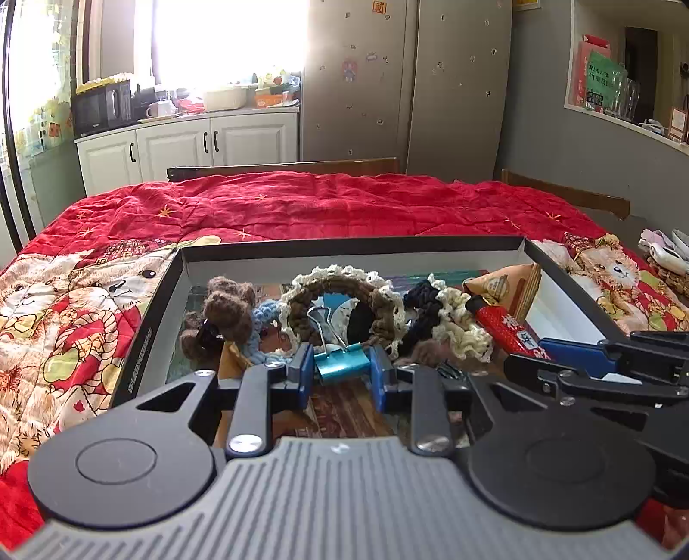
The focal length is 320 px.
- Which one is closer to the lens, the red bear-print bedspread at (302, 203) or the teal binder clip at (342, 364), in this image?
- the teal binder clip
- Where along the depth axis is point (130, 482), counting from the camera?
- 4.1 cm
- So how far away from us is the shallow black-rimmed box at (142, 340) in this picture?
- 15.8 cm
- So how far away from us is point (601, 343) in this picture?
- 13.9 cm
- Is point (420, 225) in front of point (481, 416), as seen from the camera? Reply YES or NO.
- NO
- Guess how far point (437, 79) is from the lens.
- 112.2 cm
